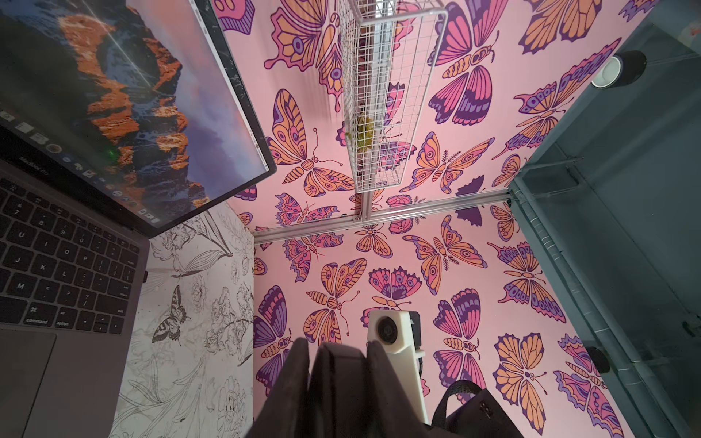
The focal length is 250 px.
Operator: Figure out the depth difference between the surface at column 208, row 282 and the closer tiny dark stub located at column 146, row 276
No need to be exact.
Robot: approximately 162 millimetres
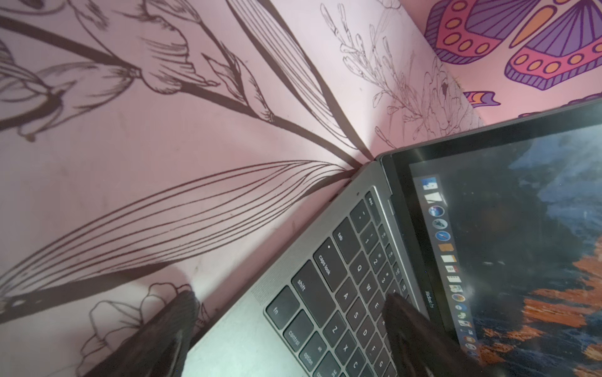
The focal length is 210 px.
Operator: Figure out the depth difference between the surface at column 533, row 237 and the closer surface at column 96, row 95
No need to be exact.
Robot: approximately 57 millimetres
